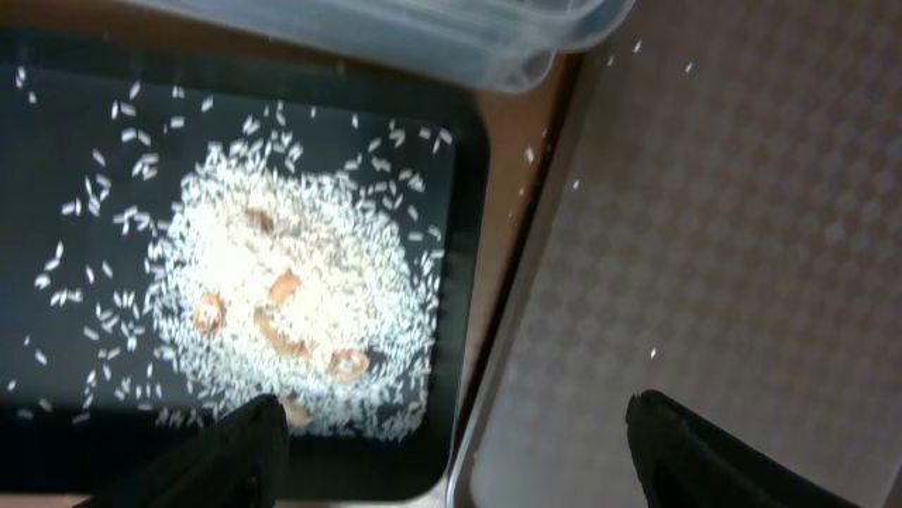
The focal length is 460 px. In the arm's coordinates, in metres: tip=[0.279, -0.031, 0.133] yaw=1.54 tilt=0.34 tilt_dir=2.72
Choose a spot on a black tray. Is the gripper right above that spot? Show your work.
Black tray: at (64, 457)
Spot straight below the gripper: (414, 283)
Offset right in the picture ≈ -0.167 m
Offset up in the picture ≈ -0.081 m
Picture right, in the arm's axes = (cos(yaw), sin(yaw)) = (cos(1.54), sin(1.54)) = (0.031, 1.000)
Picture up, in the arm's axes = (-sin(yaw), cos(yaw)) = (-1.000, 0.031)
Move = offset right × picture right + offset up × picture up = -0.167 × (0.031, 1.000) + (-0.081) × (-1.000, 0.031) = (0.076, -0.170) m
New position = tip + move = (0.279, -0.031) + (0.076, -0.170) = (0.355, -0.201) m
Length of the move = √(0.076² + (-0.170)²) = 0.186 m
Lined up (within 0.02 m)? 0.186 ≥ 0.02, so no
